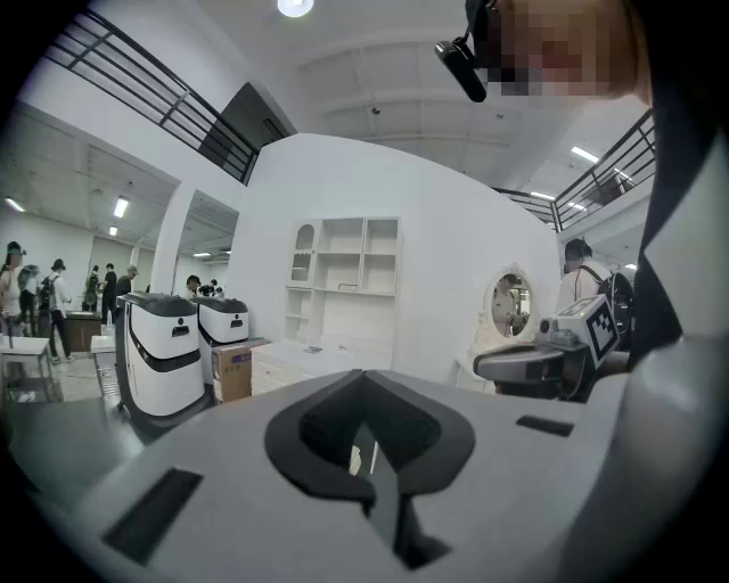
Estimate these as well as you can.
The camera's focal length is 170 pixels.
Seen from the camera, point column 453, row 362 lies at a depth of 54.1 in.
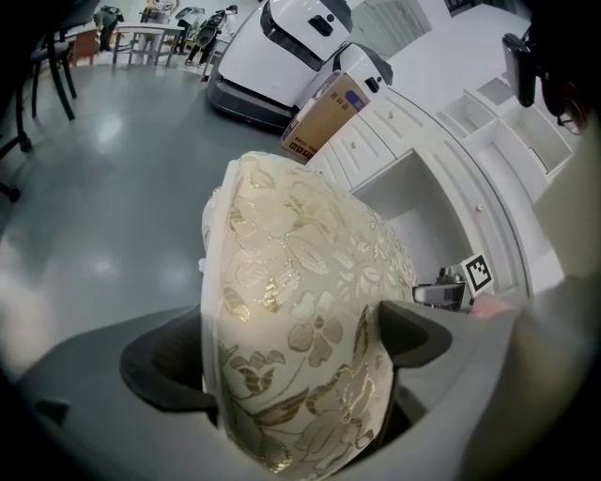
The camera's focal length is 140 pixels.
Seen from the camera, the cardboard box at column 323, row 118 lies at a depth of 31.5 in.
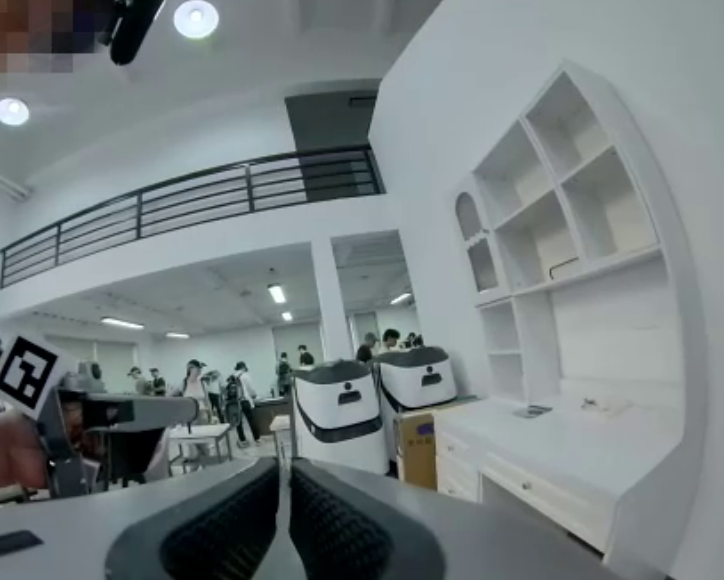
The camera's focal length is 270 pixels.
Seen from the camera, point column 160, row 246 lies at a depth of 94.7 in.
